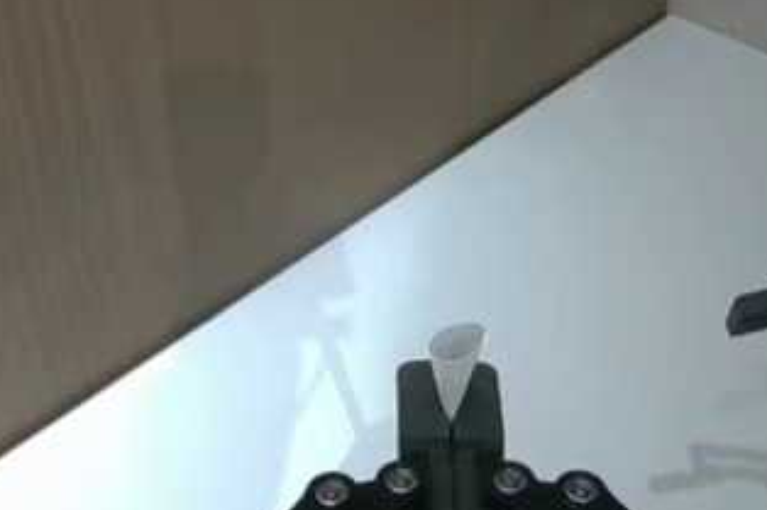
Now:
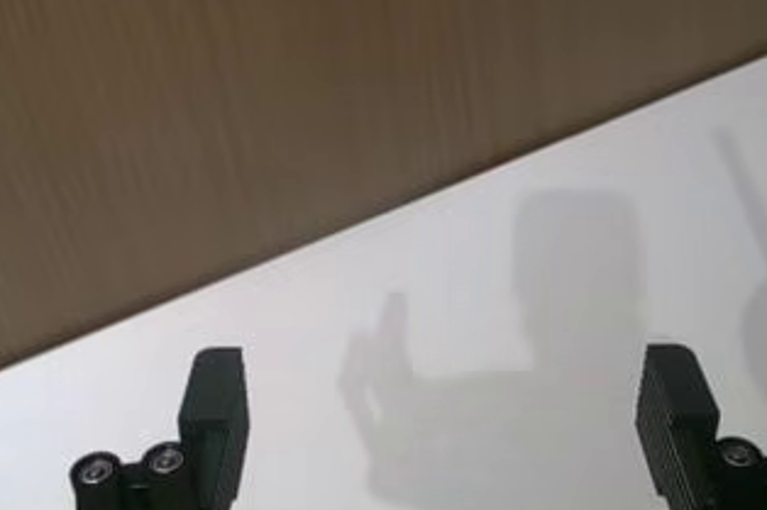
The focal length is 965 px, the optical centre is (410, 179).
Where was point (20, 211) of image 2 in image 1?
out of view
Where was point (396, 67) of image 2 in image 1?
[56, 331]
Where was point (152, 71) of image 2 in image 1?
out of view
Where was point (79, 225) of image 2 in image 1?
out of view
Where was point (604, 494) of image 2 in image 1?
out of view
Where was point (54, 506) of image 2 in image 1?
out of view
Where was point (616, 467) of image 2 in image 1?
out of view
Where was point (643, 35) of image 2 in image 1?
[271, 240]
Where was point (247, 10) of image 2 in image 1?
out of view
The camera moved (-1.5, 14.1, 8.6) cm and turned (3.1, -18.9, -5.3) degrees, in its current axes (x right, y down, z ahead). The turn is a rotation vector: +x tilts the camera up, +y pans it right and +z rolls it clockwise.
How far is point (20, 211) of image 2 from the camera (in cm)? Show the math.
In image 1: out of view, so can't triangulate
Estimated depth ≈ 35.6 cm
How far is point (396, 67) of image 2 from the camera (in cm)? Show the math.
In image 1: (56, 331)
Lens distortion: small
Corrected for the turn = (56, 331) rotated by (-3.1, 18.9, 5.3) degrees = (373, 357)
Disparity in y = 357 - 67 = 290 px
Pixels from centre = 357 - 179 = 178 px
Depth = (focal length × move down - pixels from centre × move ahead) / disparity = (965 × 14.1 - 178 × 8.6) / 290 = (13606.5 - 1530.8) / 290 = 12075.7 / 290 = 41.6 cm
